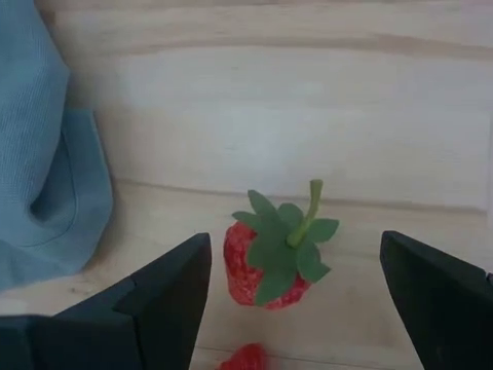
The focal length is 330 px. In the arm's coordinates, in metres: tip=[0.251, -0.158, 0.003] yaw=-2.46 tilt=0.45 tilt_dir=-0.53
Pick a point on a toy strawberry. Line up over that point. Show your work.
Toy strawberry: pixel (274, 258)
Going straight down, the gripper lands at: (297, 244)
Error right in the picture ≈ -0.007 m
Error up in the picture ≈ -0.004 m
Picture right, in the arm's axes = (cos(yaw), sin(yaw)) = (cos(-2.46), sin(-2.46)) = (-0.777, -0.630)
Picture up, in the arm's axes = (-sin(yaw), cos(yaw)) = (0.630, -0.777)
Move = error right × picture right + error up × picture up = -0.007 × (-0.777, -0.630) + (-0.004) × (0.630, -0.777) = (0.003, 0.008) m
Target = tip + move = (0.251, -0.158) + (0.003, 0.008) = (0.254, -0.150) m
Length of the move = √(0.003² + 0.008²) = 0.009 m
Lined up to begin with (within 0.02 m)? 0.009 < 0.02, so yes
